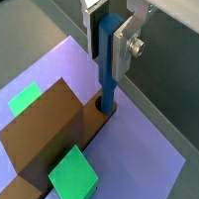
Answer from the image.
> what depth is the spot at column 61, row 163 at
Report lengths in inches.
5.3 inches.
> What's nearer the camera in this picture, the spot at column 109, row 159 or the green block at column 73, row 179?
The green block at column 73, row 179, by the look of it.
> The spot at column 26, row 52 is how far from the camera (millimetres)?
Close to 317 millimetres.
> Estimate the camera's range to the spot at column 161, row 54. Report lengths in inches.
About 9.9 inches.
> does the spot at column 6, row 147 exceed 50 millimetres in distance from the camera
Yes
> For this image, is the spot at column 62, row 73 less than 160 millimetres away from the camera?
No
